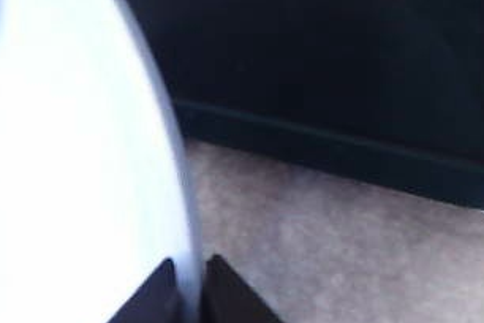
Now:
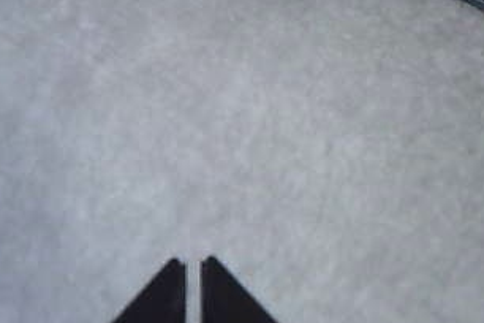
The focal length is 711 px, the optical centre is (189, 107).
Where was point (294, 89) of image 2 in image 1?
hidden
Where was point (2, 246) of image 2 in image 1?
out of view
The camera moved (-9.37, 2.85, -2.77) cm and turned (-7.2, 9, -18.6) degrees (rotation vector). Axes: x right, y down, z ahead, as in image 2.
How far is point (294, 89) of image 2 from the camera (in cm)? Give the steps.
Same point in image 1: hidden, so can't triangulate
Depth by eye ≈ 25.0 cm
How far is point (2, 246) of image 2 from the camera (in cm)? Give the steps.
Same point in image 1: out of view, so can't triangulate
Depth by eye ≈ 29.6 cm
